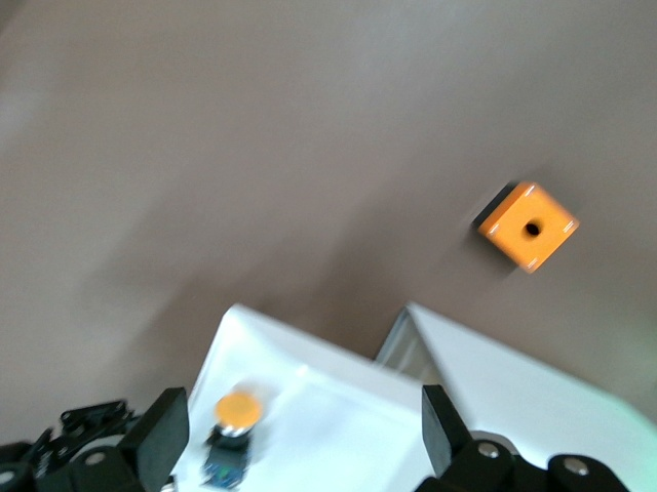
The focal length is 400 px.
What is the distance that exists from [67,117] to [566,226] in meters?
0.64

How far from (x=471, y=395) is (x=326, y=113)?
1.181 ft

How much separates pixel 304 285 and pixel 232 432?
0.25 metres

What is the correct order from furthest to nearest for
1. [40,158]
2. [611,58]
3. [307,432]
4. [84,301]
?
1. [84,301]
2. [40,158]
3. [611,58]
4. [307,432]

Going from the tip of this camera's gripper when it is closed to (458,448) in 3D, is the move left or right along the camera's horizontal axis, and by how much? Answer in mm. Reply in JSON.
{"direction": "right", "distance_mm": 46}

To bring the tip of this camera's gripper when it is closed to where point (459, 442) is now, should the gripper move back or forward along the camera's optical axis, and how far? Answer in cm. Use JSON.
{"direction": "back", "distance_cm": 5.2}

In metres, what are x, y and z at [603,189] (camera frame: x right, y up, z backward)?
(0.352, 0.076, -0.510)

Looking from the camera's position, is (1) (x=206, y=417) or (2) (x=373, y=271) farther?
(2) (x=373, y=271)

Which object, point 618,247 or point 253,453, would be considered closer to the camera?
point 253,453

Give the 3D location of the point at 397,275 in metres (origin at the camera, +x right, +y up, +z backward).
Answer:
(0.092, -0.038, -0.547)

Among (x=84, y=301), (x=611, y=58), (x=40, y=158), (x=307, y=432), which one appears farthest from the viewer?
(x=84, y=301)

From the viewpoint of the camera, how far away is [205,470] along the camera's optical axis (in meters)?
0.34

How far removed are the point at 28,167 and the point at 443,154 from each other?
0.55 metres

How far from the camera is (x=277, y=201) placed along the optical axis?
52.8 centimetres

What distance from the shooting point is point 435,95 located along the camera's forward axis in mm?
490

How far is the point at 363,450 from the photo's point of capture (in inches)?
13.66

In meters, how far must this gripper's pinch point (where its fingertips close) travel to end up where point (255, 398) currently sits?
0.20

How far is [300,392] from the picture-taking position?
338mm

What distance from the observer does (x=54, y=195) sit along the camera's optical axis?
1.757 feet

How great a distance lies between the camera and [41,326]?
1.914 feet

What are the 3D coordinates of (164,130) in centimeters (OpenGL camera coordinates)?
(-21.5, 15.2, -51.1)

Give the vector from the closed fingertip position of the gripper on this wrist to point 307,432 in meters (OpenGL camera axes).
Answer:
(-0.010, -0.103, -0.184)

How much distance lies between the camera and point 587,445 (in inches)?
13.88

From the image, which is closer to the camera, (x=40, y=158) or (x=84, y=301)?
(x=40, y=158)

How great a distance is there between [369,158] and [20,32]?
46.0cm

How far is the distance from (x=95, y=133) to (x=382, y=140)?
37.3 cm

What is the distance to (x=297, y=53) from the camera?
484 millimetres
